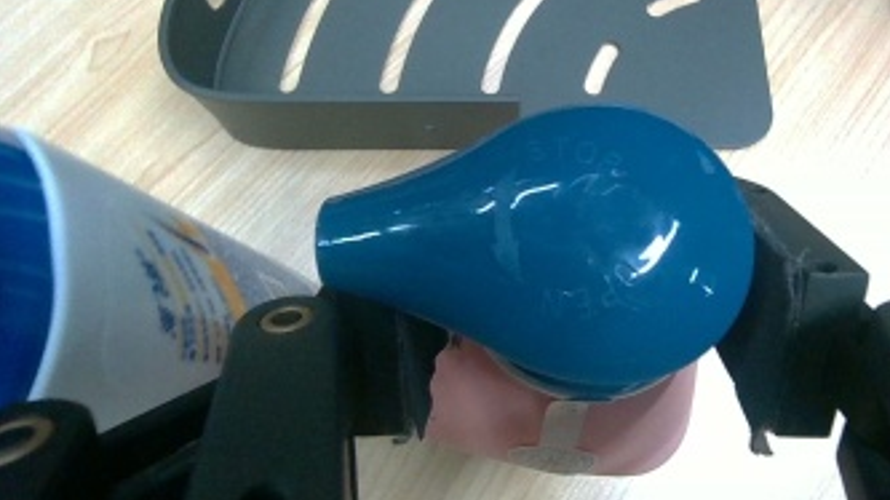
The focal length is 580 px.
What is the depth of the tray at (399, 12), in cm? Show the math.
Actual span ≈ 22.7 cm
Edges: (164, 14), (757, 14)
Span in pixels = 757 − 164 = 593 px
Depth = focal length × actual span / span in pixels = 580 × 22.7 / 593 = 22.2 cm
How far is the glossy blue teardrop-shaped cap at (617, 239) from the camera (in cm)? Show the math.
Actual span ≈ 4.7 cm
Edges: (425, 319), (736, 190)
Span in pixels = √((736 − 425)² + (319 − 190)²) = 337 px
Depth = focal length × actual span / span in pixels = 580 × 4.7 / 337 = 8.1 cm
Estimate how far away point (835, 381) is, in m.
0.079
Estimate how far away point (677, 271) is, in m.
0.076
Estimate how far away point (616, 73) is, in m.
0.234
